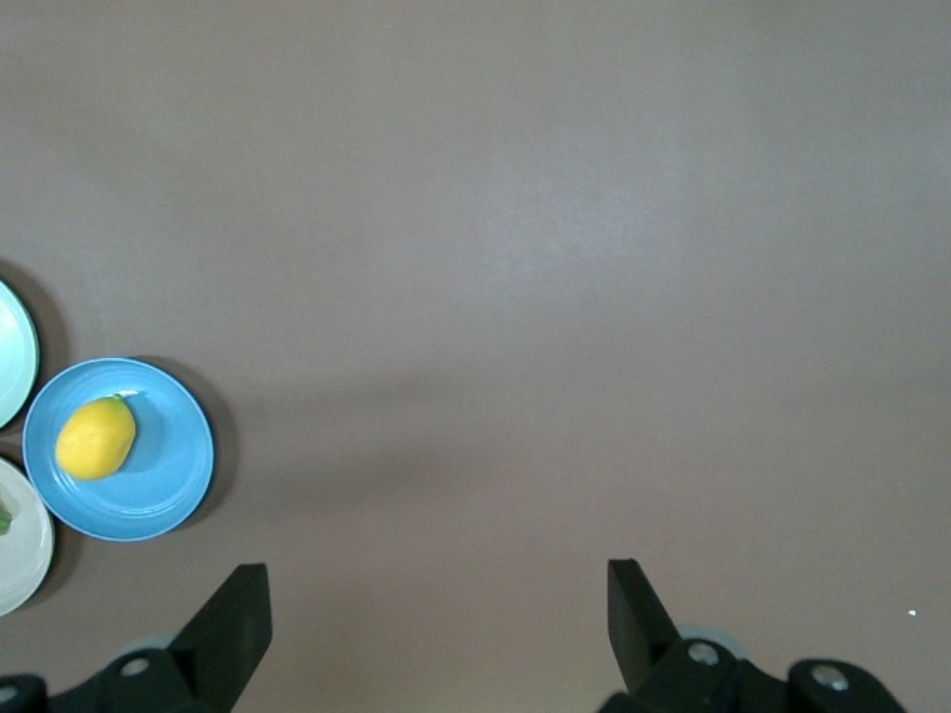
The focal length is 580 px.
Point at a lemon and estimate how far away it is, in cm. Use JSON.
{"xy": [97, 437], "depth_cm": 56.4}
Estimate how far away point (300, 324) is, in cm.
60.7
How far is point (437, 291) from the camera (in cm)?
60.4
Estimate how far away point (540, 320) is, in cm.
60.8
